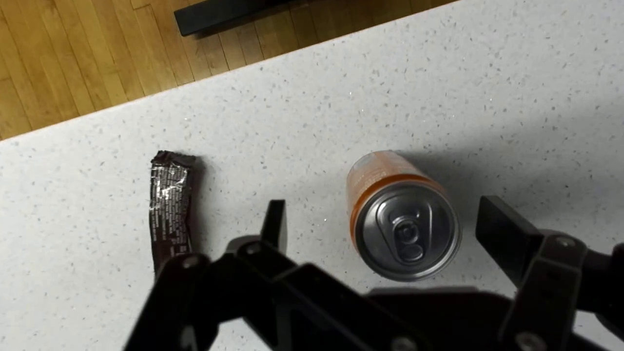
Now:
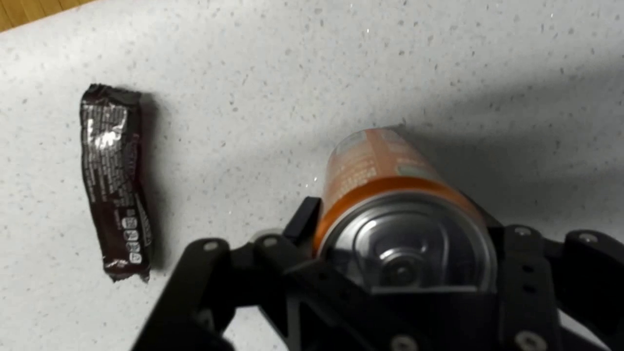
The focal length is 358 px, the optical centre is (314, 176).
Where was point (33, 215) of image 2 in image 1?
[96, 254]
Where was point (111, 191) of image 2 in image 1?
[170, 232]
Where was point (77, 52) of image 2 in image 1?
[147, 127]
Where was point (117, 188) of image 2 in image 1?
[175, 230]
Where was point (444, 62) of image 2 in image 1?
[419, 132]
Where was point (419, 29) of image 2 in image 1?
[400, 109]
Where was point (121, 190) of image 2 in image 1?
[178, 231]
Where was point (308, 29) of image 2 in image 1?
[320, 110]
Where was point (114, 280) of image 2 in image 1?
hidden
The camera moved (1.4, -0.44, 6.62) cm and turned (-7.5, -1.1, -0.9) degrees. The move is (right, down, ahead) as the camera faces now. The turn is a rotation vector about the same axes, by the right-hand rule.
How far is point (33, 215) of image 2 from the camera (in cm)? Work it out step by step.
In image 1: (96, 254)
Lens distortion: small
Without the rotation = (96, 254) rotated by (7.5, 1.1, 0.9) degrees = (108, 202)
Parallax in x = 108 - 33 = 75 px
Pixels from centre = 108 - 314 = -206 px
Depth = (focal length · move right - pixels from centre · move ahead) / parallax = (358 · 1.4 - (-206) · 6.62) / 75 = (501.2 - (-1363.72)) / 75 = 1864.92 / 75 = 24.9 cm
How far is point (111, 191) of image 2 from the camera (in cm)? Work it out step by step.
In image 1: (170, 232)
Lens distortion: small
Without the rotation = (170, 232) rotated by (7.5, 1.1, 0.9) degrees = (179, 182)
Parallax in x = 179 - 111 = 68 px
Pixels from centre = 179 - 314 = -135 px
Depth = (focal length · move right - pixels from centre · move ahead) / parallax = (358 · 1.4 - (-135) · 6.62) / 68 = (501.2 - (-893.7)) / 68 = 1394.9 / 68 = 20.5 cm
